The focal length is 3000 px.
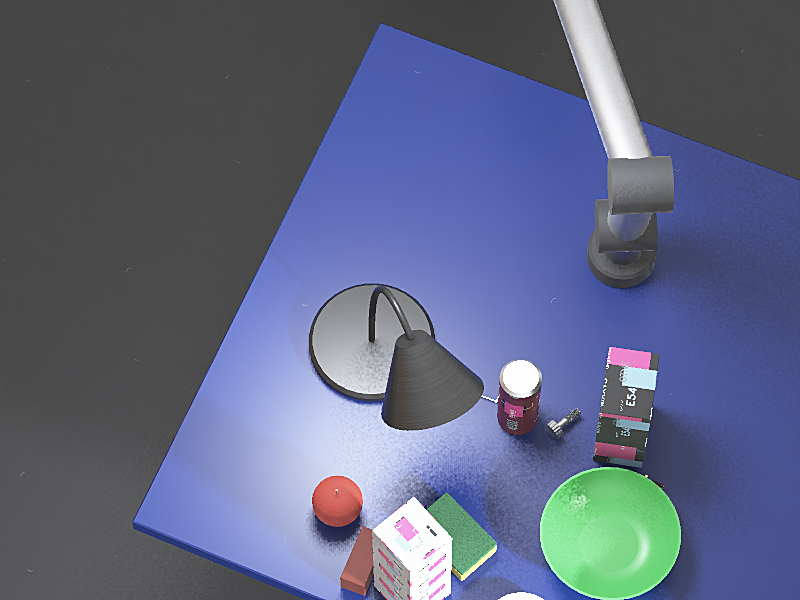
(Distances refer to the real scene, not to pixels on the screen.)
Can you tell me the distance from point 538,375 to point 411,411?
20.5 cm

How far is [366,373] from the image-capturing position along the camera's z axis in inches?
152.61

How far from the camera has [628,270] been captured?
391.6cm

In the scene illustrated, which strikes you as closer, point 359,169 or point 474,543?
point 474,543

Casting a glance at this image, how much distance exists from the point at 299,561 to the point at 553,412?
1.257 ft

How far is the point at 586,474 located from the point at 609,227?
0.318m

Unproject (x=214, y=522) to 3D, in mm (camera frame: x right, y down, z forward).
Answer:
(-236, 283, 3812)

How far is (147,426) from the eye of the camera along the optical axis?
14.860 ft

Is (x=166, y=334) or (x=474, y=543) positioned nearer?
(x=474, y=543)

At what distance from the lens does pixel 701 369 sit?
12.782 feet

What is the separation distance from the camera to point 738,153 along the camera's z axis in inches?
185.61

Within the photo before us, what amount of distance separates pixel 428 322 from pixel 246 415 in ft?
0.873

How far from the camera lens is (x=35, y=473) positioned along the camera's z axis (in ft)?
14.760

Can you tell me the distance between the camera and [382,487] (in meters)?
3.831

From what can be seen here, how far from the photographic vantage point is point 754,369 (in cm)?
389.6

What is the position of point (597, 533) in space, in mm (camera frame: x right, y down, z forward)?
(250, 296, 3799)

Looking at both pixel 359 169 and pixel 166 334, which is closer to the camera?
pixel 359 169
